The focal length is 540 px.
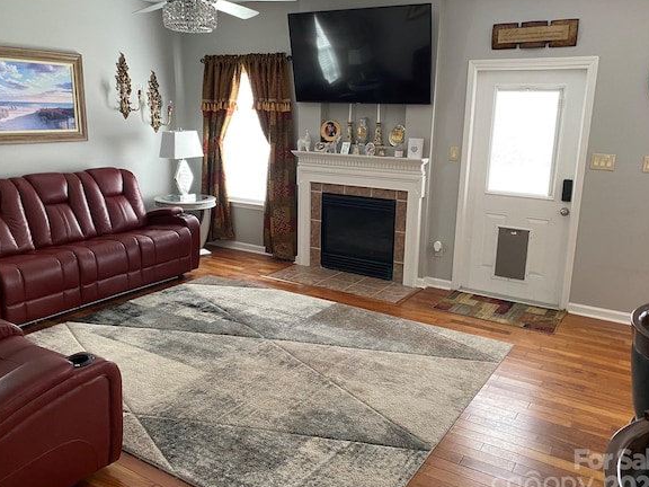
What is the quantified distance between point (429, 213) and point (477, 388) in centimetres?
212

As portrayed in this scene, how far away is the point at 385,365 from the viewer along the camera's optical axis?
3.50 meters

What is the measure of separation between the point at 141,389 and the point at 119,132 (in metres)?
3.40

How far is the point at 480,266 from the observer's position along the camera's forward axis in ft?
16.2

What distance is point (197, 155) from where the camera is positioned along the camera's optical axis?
18.5 feet

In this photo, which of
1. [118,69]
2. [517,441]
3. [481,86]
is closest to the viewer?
[517,441]

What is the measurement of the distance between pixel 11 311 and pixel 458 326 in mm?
3266

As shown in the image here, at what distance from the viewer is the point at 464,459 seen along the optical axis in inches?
101

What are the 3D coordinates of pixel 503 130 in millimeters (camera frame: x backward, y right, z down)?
(-4615, 1534, -972)

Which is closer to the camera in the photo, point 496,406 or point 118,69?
point 496,406

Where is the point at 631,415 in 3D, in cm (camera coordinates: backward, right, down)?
(-298, 171, 96)

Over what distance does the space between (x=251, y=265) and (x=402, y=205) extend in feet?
5.83

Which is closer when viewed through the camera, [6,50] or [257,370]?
[257,370]

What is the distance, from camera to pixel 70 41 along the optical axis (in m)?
5.06

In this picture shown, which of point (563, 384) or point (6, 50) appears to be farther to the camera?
point (6, 50)

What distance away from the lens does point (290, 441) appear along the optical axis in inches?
105

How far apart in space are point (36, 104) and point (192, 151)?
1.44 m

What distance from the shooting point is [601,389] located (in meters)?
3.24

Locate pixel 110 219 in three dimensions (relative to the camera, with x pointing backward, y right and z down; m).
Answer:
(-5.01, -1.98, -0.22)

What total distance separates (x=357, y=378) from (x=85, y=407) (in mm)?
1627

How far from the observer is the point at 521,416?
9.66 ft

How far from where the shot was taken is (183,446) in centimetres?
261

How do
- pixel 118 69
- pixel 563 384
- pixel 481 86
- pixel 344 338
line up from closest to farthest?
1. pixel 563 384
2. pixel 344 338
3. pixel 481 86
4. pixel 118 69
